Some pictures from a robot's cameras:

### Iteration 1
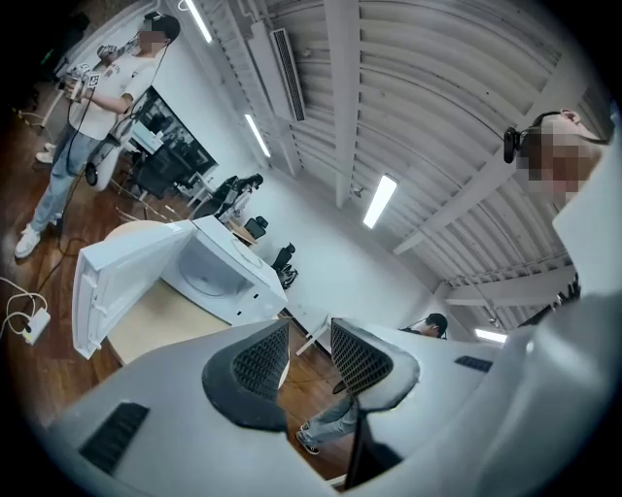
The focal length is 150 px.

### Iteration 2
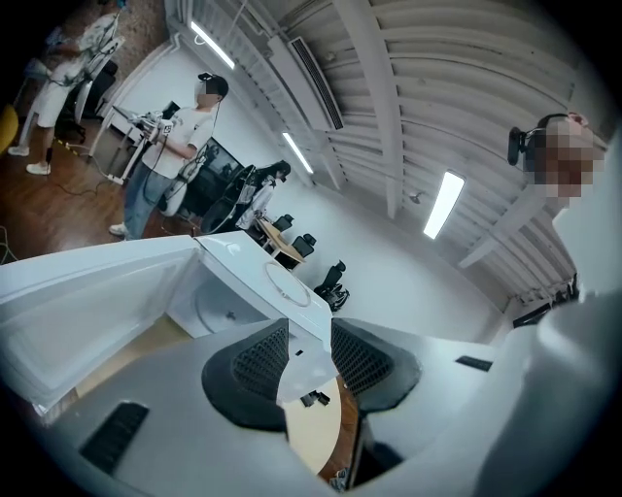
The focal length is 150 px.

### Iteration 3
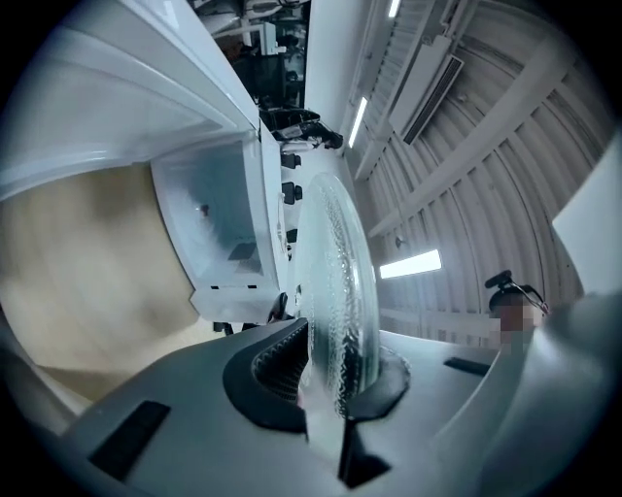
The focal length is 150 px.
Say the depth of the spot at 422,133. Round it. Approx. 1.6 metres.
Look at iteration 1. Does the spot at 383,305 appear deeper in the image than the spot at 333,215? No.
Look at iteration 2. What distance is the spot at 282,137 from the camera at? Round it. Approx. 3.4 metres.
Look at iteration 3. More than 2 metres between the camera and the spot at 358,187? Yes.
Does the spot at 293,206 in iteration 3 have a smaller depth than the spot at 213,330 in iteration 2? No.
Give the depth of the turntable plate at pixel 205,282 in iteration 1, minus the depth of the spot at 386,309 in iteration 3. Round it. -2.1 metres.
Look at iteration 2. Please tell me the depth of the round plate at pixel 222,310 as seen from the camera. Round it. Approx. 0.4 metres.
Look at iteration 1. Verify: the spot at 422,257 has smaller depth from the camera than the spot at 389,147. No.
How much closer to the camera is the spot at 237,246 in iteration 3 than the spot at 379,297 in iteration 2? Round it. 2.2 metres.
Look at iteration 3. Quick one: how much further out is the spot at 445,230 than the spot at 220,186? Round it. Approx. 1.2 metres.
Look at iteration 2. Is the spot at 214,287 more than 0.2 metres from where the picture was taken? Yes.
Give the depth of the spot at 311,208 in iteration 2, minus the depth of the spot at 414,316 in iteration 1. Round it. 1.5 metres.
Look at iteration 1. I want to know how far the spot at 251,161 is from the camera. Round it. Approx. 4.2 metres.
